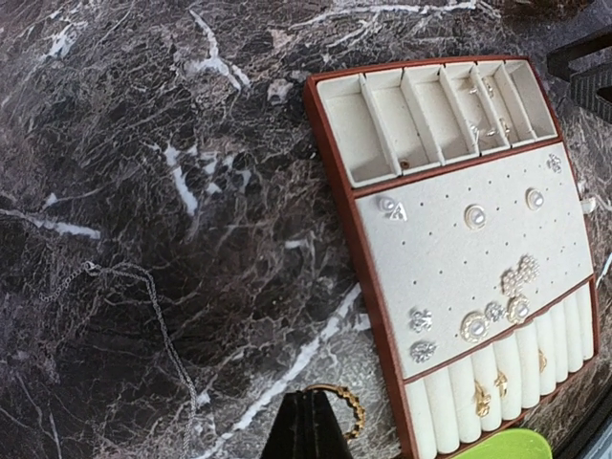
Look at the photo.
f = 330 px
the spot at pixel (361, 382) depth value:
15.9 centimeters
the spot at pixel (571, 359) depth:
14.8 centimeters
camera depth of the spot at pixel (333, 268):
16.1 centimeters
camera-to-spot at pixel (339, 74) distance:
14.5 centimeters
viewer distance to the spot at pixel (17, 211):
14.8 centimeters
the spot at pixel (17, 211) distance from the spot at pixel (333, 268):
19.0 centimeters
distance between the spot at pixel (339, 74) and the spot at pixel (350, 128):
2.8 centimeters
